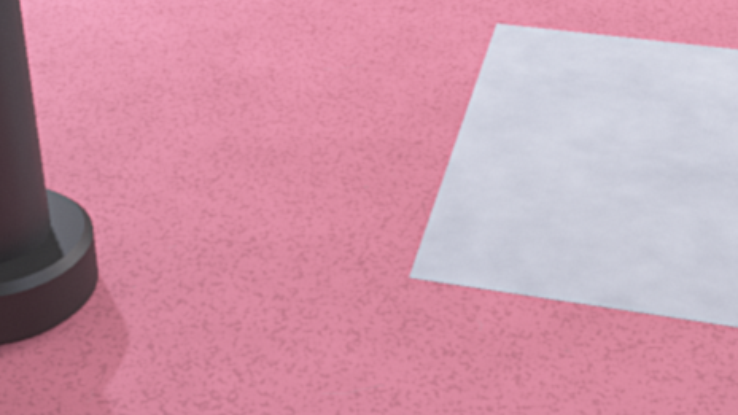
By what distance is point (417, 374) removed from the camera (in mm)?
571

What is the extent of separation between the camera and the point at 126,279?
62.8cm

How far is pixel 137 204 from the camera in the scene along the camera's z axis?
0.687 m

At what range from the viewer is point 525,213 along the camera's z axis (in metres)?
0.686

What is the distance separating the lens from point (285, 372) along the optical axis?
57.0 centimetres

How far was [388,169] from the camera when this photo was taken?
2.375 feet

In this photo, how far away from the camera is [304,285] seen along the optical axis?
627 mm

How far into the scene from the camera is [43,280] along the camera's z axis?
573 millimetres
